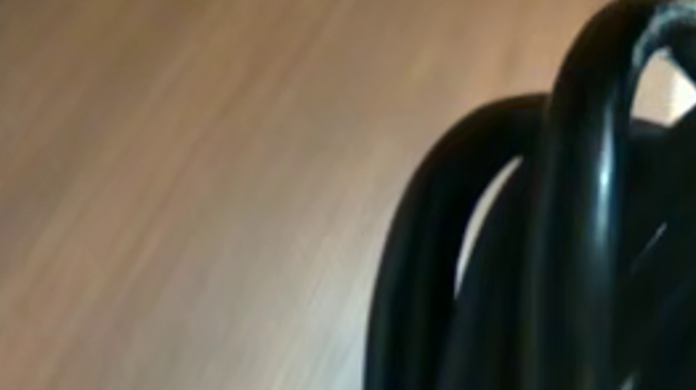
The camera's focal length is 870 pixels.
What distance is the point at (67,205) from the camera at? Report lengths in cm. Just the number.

41.5

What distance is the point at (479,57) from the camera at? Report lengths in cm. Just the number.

58.7

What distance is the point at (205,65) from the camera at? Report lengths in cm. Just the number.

49.2

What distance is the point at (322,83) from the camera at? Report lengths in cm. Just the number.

51.7

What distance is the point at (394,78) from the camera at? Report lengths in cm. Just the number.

54.4

